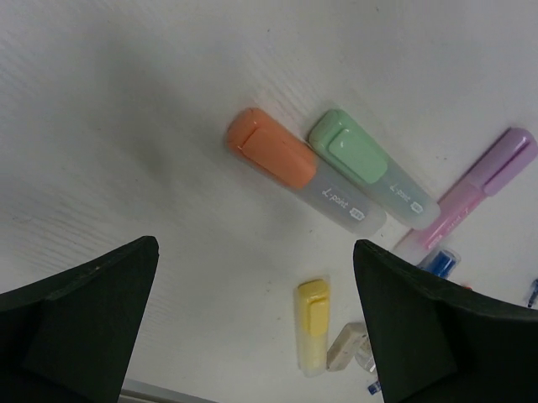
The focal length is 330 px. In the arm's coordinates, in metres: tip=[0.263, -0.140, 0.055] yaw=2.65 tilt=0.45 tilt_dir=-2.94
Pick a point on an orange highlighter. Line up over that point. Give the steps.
Orange highlighter: at (273, 155)
Spot straight below the gripper: (231, 201)
Gap right in the picture ≈ 0.017 m
Gap up in the picture ≈ 0.032 m
Picture right, in the arm's axes = (cos(yaw), sin(yaw)) = (cos(2.65), sin(2.65)) = (-0.882, 0.472)
Picture up, in the arm's axes = (-sin(yaw), cos(yaw)) = (-0.472, -0.882)
Move = gap right * picture right + gap up * picture up = 0.017 * (-0.882, 0.472) + 0.032 * (-0.472, -0.882) = (-0.030, -0.020) m
New position = tip + move = (0.263, -0.140) + (-0.030, -0.020) = (0.233, -0.160) m
Distance to move = sqrt((-0.030)^2 + (-0.020)^2) = 0.036 m
Lined up before the move (within 0.02 m)? 0.036 >= 0.02, so no
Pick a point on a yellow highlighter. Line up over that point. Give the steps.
Yellow highlighter: at (312, 327)
Spot straight below the gripper: (231, 201)
Gap right in the picture ≈ 0.050 m
Gap up in the picture ≈ -0.112 m
Picture right, in the arm's axes = (cos(yaw), sin(yaw)) = (cos(2.65), sin(2.65)) = (-0.882, 0.472)
Picture up, in the arm's axes = (-sin(yaw), cos(yaw)) = (-0.472, -0.882)
Move = gap right * picture right + gap up * picture up = 0.050 * (-0.882, 0.472) + (-0.112) * (-0.472, -0.882) = (0.009, 0.122) m
New position = tip + move = (0.263, -0.140) + (0.009, 0.122) = (0.272, -0.018) m
Distance to move = sqrt(0.009^2 + 0.122^2) = 0.122 m
Lined up before the move (within 0.02 m)? 0.122 >= 0.02, so no
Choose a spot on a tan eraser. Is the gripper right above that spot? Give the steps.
Tan eraser: at (345, 346)
Spot straight below the gripper: (231, 201)
Gap right in the picture ≈ 0.089 m
Gap up in the picture ≈ -0.164 m
Picture right, in the arm's axes = (cos(yaw), sin(yaw)) = (cos(2.65), sin(2.65)) = (-0.882, 0.472)
Picture up, in the arm's axes = (-sin(yaw), cos(yaw)) = (-0.472, -0.882)
Move = gap right * picture right + gap up * picture up = 0.089 * (-0.882, 0.472) + (-0.164) * (-0.472, -0.882) = (-0.001, 0.187) m
New position = tip + move = (0.263, -0.140) + (-0.001, 0.187) = (0.262, 0.047) m
Distance to move = sqrt((-0.001)^2 + 0.187^2) = 0.187 m
Lined up (within 0.02 m)? 0.187 >= 0.02, so no
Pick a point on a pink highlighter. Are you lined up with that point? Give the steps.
Pink highlighter: at (479, 189)
Spot straight below the gripper: (231, 201)
Gap right in the picture ≈ 0.164 m
Gap up in the picture ≈ -0.014 m (measured in the arm's xy plane; from this camera angle, the point appears above the landing spot)
Picture right, in the arm's axes = (cos(yaw), sin(yaw)) = (cos(2.65), sin(2.65)) = (-0.882, 0.472)
Picture up, in the arm's axes = (-sin(yaw), cos(yaw)) = (-0.472, -0.882)
Move = gap right * picture right + gap up * picture up = 0.164 * (-0.882, 0.472) + (-0.014) * (-0.472, -0.882) = (-0.138, 0.090) m
New position = tip + move = (0.263, -0.140) + (-0.138, 0.090) = (0.125, -0.050) m
Distance to move = sqrt((-0.138)^2 + 0.090^2) = 0.165 m
Lined up (within 0.02 m)? 0.165 >= 0.02, so no
